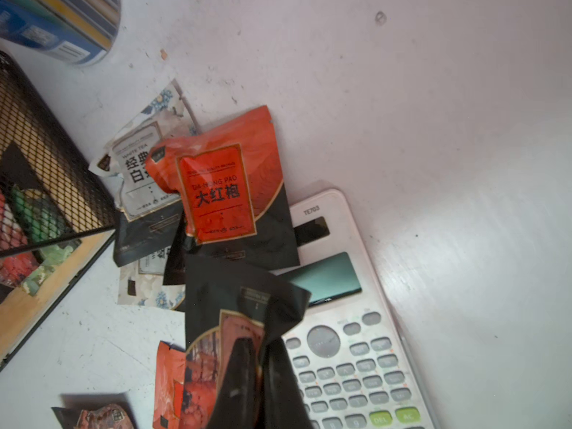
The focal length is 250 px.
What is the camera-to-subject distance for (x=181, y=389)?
0.181 metres

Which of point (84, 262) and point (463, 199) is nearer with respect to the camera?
point (463, 199)

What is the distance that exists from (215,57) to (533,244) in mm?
193

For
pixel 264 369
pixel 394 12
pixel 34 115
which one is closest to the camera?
pixel 264 369

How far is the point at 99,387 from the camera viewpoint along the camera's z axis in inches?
8.20

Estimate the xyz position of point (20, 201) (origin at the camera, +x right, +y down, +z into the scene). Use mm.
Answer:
(-199, -9, 167)

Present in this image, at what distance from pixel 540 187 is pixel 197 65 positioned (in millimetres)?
191

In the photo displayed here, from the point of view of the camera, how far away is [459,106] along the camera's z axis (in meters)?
0.127

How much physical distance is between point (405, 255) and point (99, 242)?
0.678 ft

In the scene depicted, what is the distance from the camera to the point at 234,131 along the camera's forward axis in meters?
0.133

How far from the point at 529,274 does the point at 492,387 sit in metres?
0.061

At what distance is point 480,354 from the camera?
14.4 cm

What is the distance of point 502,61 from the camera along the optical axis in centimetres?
12.2

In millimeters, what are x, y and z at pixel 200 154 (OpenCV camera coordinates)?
(-47, -30, 128)

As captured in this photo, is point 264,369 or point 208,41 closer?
point 264,369

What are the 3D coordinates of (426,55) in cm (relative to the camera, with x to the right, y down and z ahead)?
(6.8, -7.2, 12.6)

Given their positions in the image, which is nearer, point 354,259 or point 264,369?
point 264,369

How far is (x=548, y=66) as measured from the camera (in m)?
0.119

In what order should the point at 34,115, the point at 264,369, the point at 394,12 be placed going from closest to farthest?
the point at 264,369 < the point at 394,12 < the point at 34,115

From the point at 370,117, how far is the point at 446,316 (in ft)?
0.362

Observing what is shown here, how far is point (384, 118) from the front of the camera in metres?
0.133

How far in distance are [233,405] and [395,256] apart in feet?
0.369

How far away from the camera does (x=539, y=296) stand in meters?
0.135
